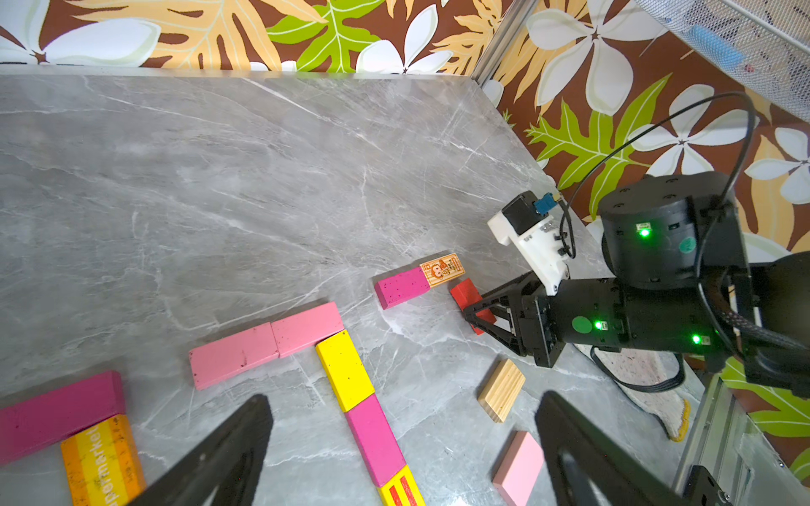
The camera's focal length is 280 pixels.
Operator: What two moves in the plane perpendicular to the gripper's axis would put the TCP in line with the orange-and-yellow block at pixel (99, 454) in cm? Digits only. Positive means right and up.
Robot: -19.3, -10.2
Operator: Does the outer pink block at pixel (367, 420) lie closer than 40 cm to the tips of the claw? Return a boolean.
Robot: true
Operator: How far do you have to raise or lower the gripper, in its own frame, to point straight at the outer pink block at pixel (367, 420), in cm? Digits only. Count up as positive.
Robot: -14.8
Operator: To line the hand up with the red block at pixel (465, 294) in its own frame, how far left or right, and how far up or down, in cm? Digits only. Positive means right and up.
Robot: +7.7, -11.6
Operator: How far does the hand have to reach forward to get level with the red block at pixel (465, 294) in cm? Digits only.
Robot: 22.7
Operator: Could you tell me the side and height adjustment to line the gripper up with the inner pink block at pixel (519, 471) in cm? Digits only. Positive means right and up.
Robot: +11.5, -22.2
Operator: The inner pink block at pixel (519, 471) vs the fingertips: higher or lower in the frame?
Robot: lower
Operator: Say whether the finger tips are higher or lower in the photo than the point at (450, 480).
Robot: higher
